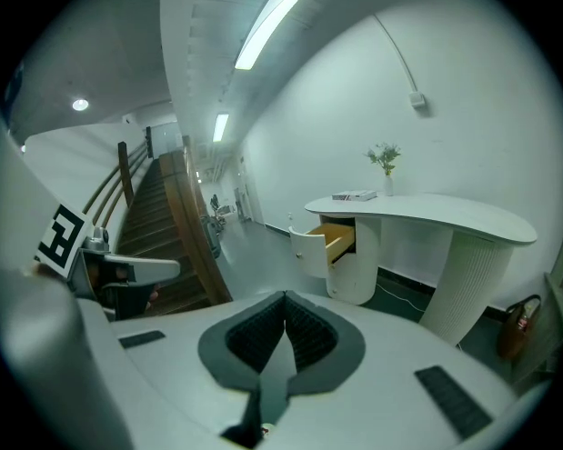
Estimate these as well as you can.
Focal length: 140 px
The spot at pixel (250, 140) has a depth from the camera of 9 feet.
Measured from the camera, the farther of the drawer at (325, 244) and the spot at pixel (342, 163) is the spot at pixel (342, 163).
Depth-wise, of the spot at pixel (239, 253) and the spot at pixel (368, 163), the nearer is the spot at pixel (368, 163).
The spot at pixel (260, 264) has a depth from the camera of 6 feet.
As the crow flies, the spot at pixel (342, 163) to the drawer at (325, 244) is 3 feet.
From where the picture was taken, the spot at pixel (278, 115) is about 5 feet away.
